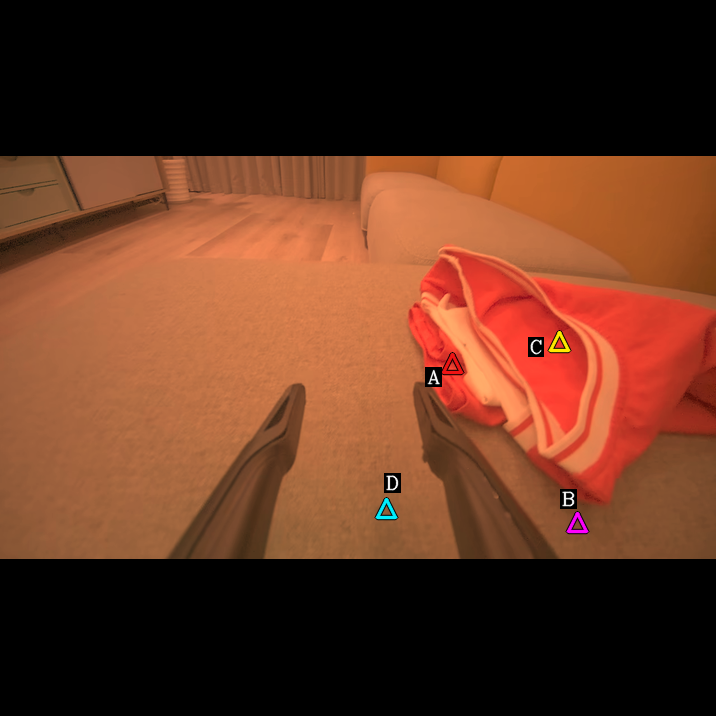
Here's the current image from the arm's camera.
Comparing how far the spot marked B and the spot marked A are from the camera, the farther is the spot marked A.
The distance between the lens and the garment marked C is 188 millimetres.
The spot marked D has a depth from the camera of 128 millimetres.
